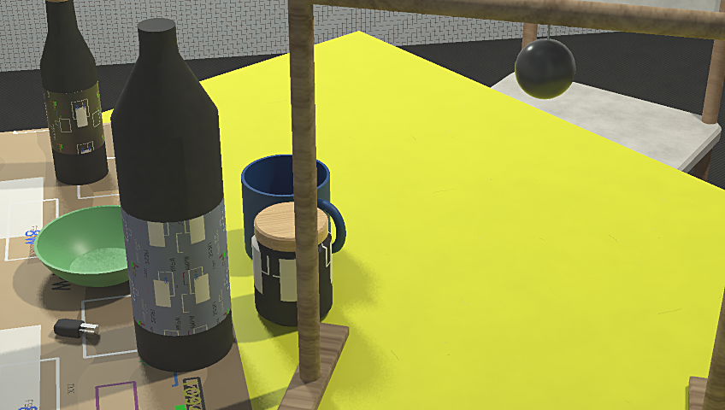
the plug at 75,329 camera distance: 1088 mm
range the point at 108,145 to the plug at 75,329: 394 mm
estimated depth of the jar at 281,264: 1070 mm
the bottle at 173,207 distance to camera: 967 mm
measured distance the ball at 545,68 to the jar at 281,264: 355 mm
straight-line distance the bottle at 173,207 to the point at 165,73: 111 mm
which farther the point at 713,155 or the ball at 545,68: the point at 713,155
